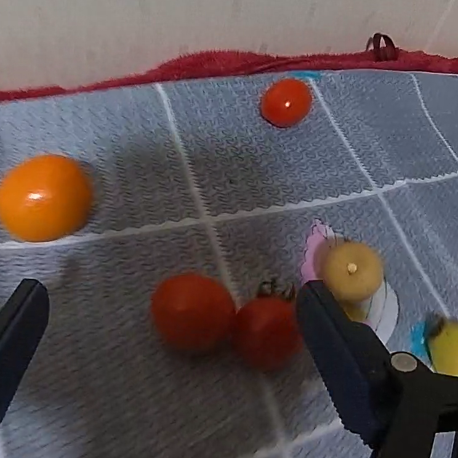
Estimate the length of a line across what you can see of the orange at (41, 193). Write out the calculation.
Physical span ≈ 3.4 cm
Endpoints: (30, 158), (57, 239)
Span in pixels = sqrt((57 - 30)^2 + (239 - 158)^2) = 85 px
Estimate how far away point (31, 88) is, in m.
0.239
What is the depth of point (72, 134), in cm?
19.2
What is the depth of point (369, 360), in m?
0.070
